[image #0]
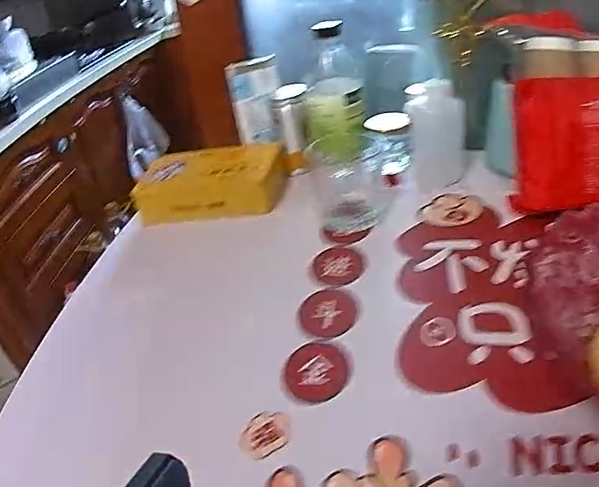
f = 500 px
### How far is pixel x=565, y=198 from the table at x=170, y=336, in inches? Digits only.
16.9

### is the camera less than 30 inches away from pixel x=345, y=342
Yep

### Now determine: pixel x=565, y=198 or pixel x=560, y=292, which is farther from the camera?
pixel x=565, y=198

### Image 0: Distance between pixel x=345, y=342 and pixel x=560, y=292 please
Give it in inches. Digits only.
7.2

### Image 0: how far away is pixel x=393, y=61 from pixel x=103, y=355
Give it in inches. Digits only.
20.3

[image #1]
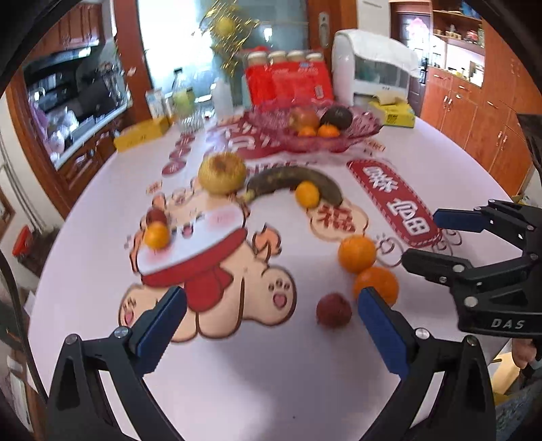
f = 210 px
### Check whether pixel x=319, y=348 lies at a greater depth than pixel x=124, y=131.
Nope

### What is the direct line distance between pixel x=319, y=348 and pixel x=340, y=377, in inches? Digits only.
1.3

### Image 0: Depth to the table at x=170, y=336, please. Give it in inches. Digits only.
17.8

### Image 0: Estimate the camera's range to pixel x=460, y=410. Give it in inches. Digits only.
13.1

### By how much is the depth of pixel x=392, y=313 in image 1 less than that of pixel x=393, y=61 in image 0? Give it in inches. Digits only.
22.7

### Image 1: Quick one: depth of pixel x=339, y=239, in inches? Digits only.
9.3

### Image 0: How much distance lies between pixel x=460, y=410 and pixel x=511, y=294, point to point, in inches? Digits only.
5.6

